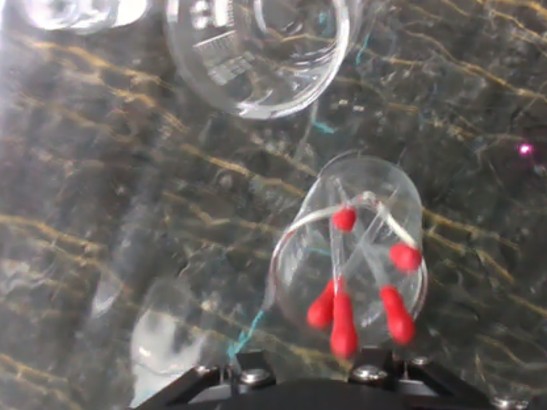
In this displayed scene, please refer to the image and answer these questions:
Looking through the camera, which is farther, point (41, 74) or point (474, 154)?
point (41, 74)

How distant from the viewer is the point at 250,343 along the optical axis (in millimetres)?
478

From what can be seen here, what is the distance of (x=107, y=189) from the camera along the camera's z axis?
0.45 m

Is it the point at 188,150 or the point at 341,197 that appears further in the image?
the point at 188,150

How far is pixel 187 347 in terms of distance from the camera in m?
0.49

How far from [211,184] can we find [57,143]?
0.12 m

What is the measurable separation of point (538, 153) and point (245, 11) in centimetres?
20.6

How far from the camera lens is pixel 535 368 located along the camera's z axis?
42.8 cm

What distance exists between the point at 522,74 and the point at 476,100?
0.101 ft

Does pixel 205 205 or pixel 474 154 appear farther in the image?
pixel 205 205

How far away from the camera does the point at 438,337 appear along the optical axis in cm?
43.6

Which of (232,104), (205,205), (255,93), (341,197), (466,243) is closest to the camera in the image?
(232,104)

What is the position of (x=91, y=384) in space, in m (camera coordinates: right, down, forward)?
(-0.156, 0.155, 0.534)

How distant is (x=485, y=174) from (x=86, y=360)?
1.193 feet

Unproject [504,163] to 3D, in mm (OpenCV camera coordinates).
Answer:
(149, -27, 374)

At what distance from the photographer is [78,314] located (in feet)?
1.66

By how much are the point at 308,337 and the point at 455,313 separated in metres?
0.12

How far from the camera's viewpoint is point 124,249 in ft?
1.54

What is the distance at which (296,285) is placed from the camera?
0.34m

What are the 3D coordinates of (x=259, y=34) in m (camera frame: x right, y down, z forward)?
(-0.009, -0.108, 0.379)

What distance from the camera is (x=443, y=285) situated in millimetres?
418

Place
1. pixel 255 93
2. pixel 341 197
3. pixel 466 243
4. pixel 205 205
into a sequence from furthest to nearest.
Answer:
1. pixel 205 205
2. pixel 466 243
3. pixel 341 197
4. pixel 255 93

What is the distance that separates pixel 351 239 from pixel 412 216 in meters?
0.07
